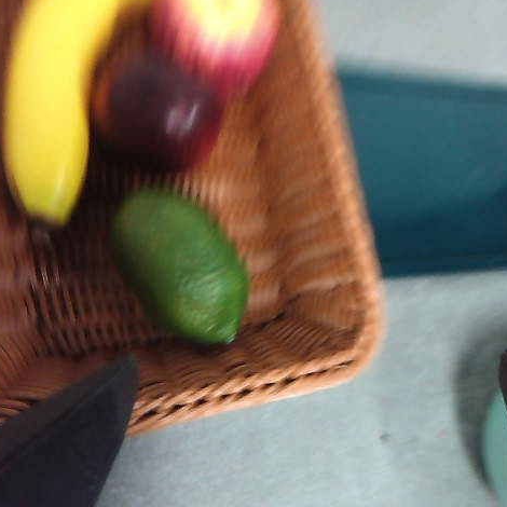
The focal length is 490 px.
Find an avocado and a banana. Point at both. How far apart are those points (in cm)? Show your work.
Avocado: at (180, 265), depth ≈ 23.1 cm
Banana: at (49, 97), depth ≈ 23.5 cm
Offset across the image ≈ 10.3 cm
Depth offset = 23.5 - 23.1 = 0.4 cm
Straight-line distance = √(offset across the image² + depth offset²) = √(10.3² + 0.4²) = 10.3 cm
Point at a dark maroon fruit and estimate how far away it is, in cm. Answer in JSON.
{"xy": [156, 109], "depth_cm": 23.7}
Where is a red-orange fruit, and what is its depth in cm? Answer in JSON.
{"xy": [221, 26], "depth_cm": 25.7}
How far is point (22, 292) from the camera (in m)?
0.238
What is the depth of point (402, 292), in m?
0.346
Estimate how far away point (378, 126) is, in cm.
37.2
